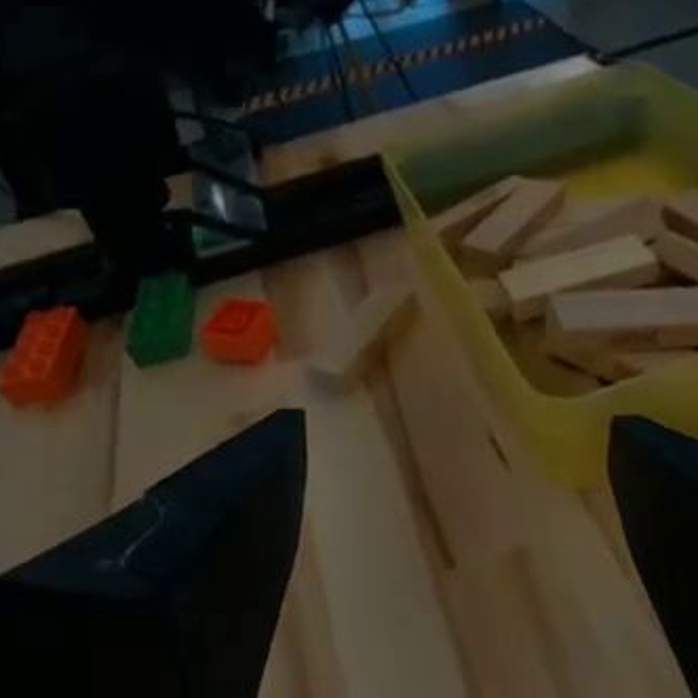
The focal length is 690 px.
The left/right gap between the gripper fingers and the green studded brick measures 15.7cm to the left.
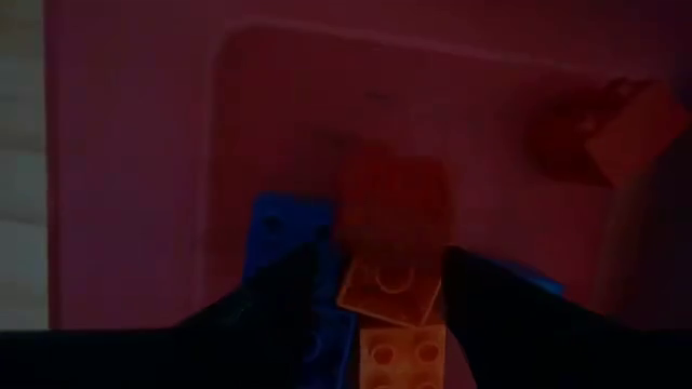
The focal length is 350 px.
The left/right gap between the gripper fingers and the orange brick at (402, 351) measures 0.9cm to the right.
